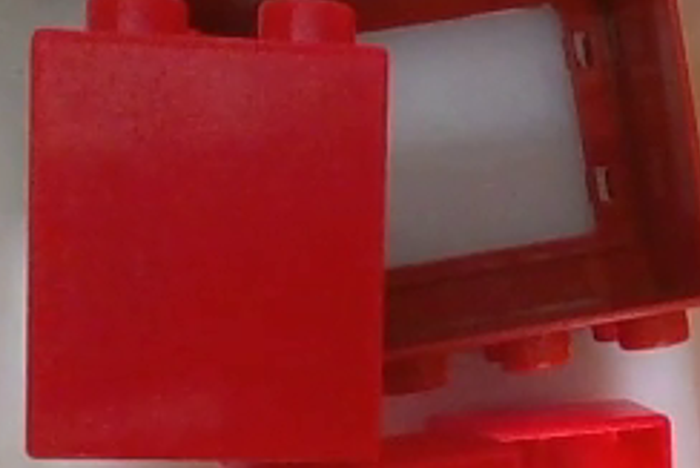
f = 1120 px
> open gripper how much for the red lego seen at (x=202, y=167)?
approx. 3.1cm
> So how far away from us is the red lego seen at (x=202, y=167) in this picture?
approx. 9.9cm
